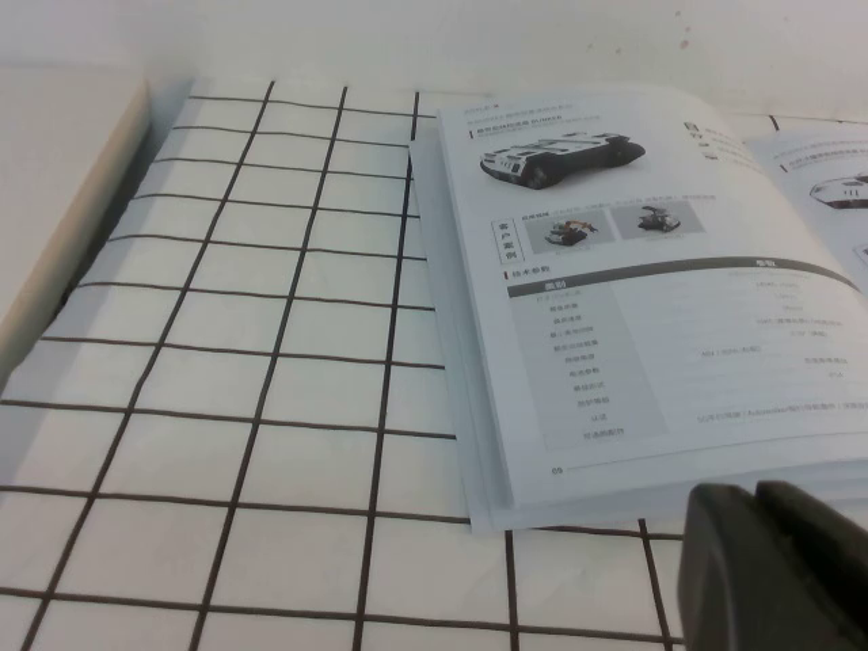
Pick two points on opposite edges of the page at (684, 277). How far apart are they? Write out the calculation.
True size ≈ 17.9 cm
Endpoints: (474, 309), (830, 255)
Apparent size = √((830 − 474)² + (309 − 255)²) = 360 px
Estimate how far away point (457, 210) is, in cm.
44.6
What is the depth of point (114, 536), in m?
0.29
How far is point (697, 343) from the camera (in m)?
0.35
